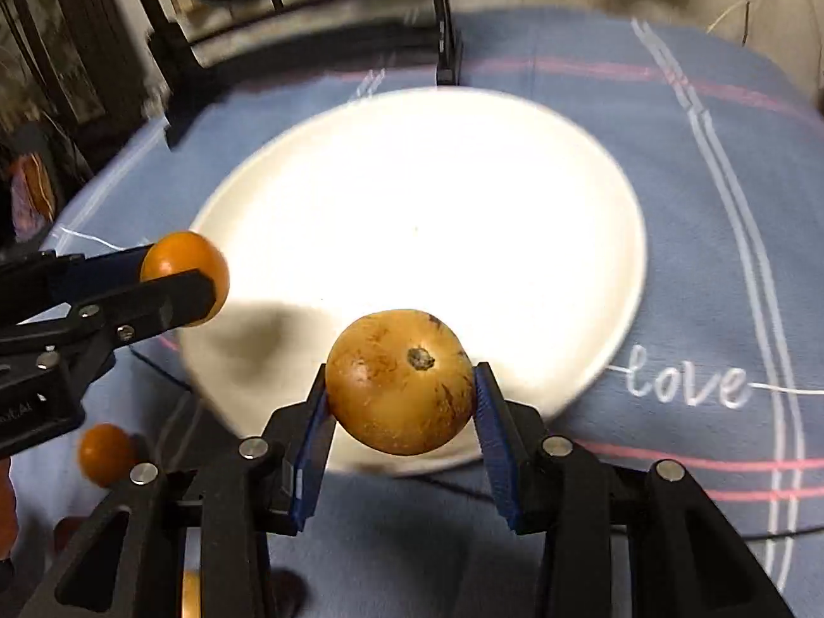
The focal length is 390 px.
As seen in the frame, should the tan speckled fruit @ (400,388) be carried up or down to reach the white round plate @ (474,209)?
A: up B: down
A: up
Is the blue cloth @ (428,597) supposed to come closer to the camera or go farther from the camera to get to the white round plate @ (474,209)?
A: farther B: closer
A: farther
In the wrist camera's frame, what's the left/right, up/down and forward/back translation from the tan speckled fruit @ (400,388) to the blue cloth @ (428,597)?
A: right by 1 centimetre, up by 10 centimetres and forward by 1 centimetre B: right by 1 centimetre, down by 10 centimetres and forward by 1 centimetre
B: right by 1 centimetre, down by 10 centimetres and forward by 1 centimetre
Is the tan speckled fruit @ (400,388) less wide than 2.3 centimetres?
A: Yes B: No
B: No
